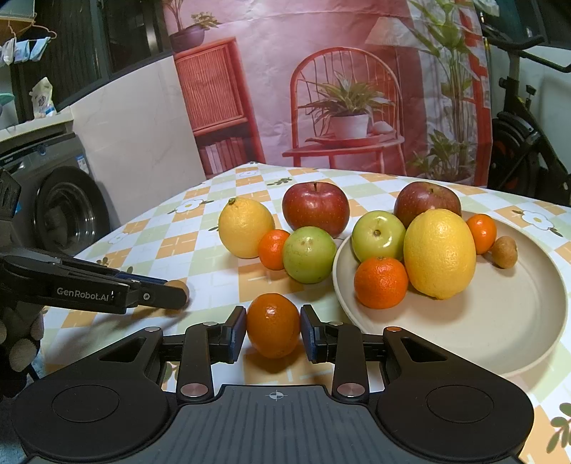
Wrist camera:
Q1. In this wrist-camera image, is the washing machine at (60, 207) closer to the camera than the green apple at (309, 255) or farther from it?
A1. farther

Q2. Which way across the photo must the green apple at (309, 255) be dragged so that it reaches the washing machine at (60, 207)? Answer right or left.
A2. left

Q3. Which way along the image's horizontal axis does the washing machine at (60, 207) need to go to meet the red apple at (315, 208)? Reply with left or right.
A3. right

Q4. Camera-relative depth: does the washing machine at (60, 207) move closer or farther to get to the beige plate at (482, 321)?
A4. closer

Q5. I need to know whether the green apple at (309, 255) is narrow enough for fingers that open to 86mm. Is it? Return a boolean.
A5. true

Q6. If the red apple at (315, 208) marks the destination, how far should the beige plate at (482, 321) travel left/right, up/down and forward/back as the camera sees it? Give it in millimetres. Count right and up and forward as positive.
A6. (-107, 88, 105)

Q7. In the camera image, is the red apple at (315, 208) up or down from the mandarin at (272, 325)?
A7. up

